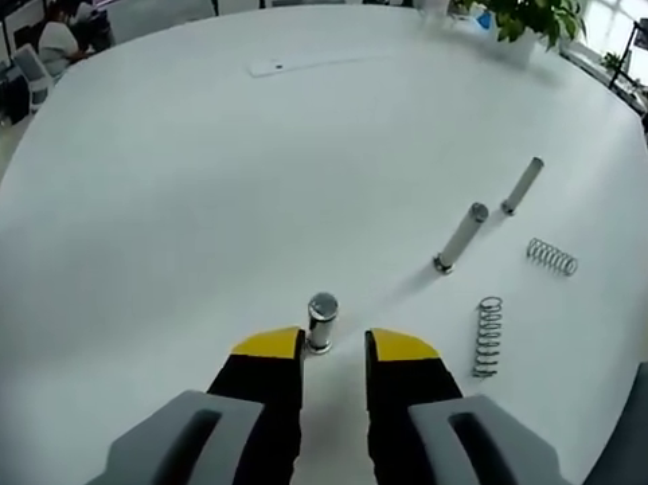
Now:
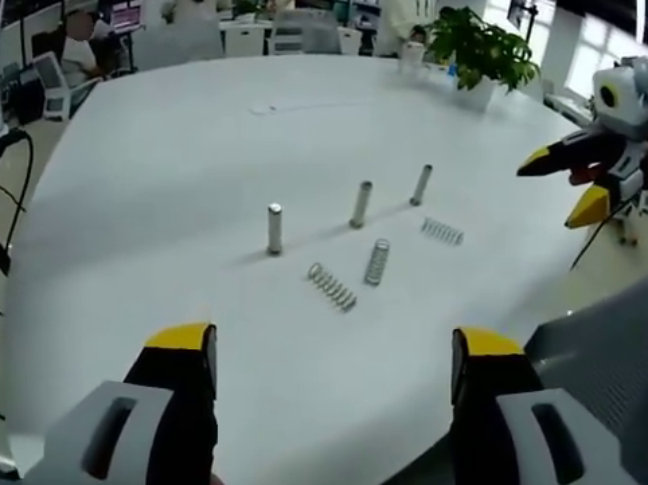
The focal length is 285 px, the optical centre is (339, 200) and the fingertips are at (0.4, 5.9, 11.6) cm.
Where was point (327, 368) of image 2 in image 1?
out of view
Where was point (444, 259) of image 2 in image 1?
[562, 306]
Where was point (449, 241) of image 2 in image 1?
[560, 271]
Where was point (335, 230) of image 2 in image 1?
[415, 281]
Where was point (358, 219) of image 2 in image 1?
[449, 259]
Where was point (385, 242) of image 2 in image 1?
[495, 300]
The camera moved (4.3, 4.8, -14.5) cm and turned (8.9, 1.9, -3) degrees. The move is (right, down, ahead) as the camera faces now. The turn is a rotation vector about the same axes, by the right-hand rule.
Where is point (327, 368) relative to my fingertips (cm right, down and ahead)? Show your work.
Same point in image 1: out of view, so can't triangulate
Estimated depth ~ 19.2 cm
Right of the camera ~ -0.9 cm
Down from the camera ~ 12.9 cm
Offset = (right, down, depth) - fingertips = (-0.9, 12.9, 19.2) - (0.4, 5.9, 11.6) = (-1.3, 7.0, 7.6) cm
Would the fingertips close on that exact spot? no
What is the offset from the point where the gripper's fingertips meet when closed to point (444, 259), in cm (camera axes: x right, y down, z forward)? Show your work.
Same point in image 1: (562, 306)
Lens distortion: too large to triangulate
Estimated depth ~ 30.0 cm
Right of the camera ~ 11.7 cm
Down from the camera ~ 6.7 cm
Offset = (right, down, depth) - fingertips = (11.7, 6.7, 30.0) - (0.4, 5.9, 11.6) = (11.3, 0.8, 18.4) cm
Would the fingertips close on that exact spot? no
